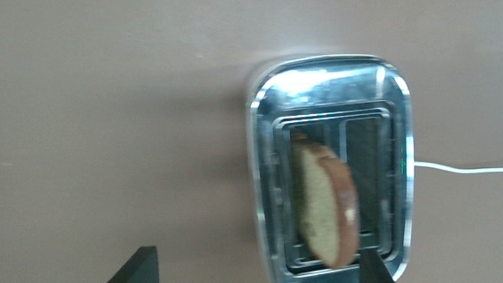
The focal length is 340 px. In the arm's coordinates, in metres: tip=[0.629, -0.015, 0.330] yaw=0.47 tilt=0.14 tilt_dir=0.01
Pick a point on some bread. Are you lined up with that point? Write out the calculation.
Bread: pixel (327, 210)
Going straight down, the gripper lands at: (250, 166)
Offset right in the image: about 0.061 m
Offset up in the image: about -0.028 m
Image right, in the arm's axes = (cos(yaw), sin(yaw)) = (cos(0.47), sin(0.47)) = (0.892, 0.453)
Image up, in the arm's axes = (-sin(yaw), cos(yaw)) = (-0.453, 0.892)
Move = offset right * image right + offset up * image up = 0.061 * (0.892, 0.453) + (-0.028) * (-0.453, 0.892) = (0.067, 0.003) m
New position = tip + move = (0.629, -0.015) + (0.067, 0.003) = (0.696, -0.012) m
Length of the move = sqrt(0.067^2 + 0.003^2) = 0.067 m
Lined up (within 0.02 m)? 0.067 >= 0.02, so no
